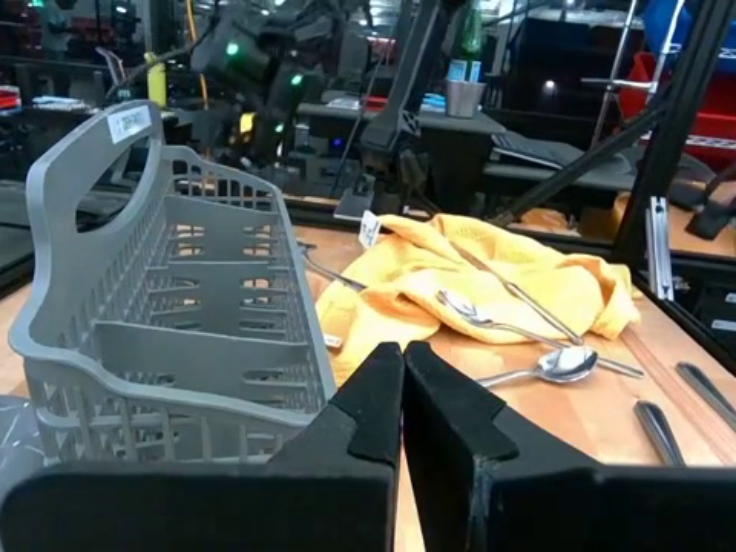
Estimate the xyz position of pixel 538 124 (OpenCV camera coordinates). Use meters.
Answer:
(1.086, -0.964, 3.227)

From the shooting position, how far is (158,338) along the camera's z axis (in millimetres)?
199

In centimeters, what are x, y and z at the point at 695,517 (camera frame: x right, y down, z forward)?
(2.3, 1.7, 3.5)

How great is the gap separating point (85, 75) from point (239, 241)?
292.6 cm

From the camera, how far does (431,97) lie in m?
1.257

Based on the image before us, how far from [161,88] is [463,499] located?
107.21 inches

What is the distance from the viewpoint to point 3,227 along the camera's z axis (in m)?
2.998

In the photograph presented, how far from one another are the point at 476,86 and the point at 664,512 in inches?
50.15

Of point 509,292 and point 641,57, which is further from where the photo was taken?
point 641,57

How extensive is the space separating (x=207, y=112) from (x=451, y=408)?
0.547 m

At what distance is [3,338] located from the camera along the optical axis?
402mm

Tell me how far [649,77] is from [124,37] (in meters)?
3.170

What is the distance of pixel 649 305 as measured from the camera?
0.672 meters

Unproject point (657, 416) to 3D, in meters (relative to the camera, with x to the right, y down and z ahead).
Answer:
(0.246, 0.120, 0.432)

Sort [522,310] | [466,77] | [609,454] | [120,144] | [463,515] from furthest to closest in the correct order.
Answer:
[466,77], [522,310], [609,454], [120,144], [463,515]

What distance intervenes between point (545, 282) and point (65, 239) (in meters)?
0.541

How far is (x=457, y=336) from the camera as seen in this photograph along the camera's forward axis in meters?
0.512

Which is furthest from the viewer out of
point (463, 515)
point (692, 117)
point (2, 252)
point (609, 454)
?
point (2, 252)

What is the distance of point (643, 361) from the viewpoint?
0.531 metres

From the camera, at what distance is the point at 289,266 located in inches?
12.03

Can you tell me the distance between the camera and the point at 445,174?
116.1 centimetres

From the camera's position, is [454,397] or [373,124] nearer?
[454,397]

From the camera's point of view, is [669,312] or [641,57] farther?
[641,57]
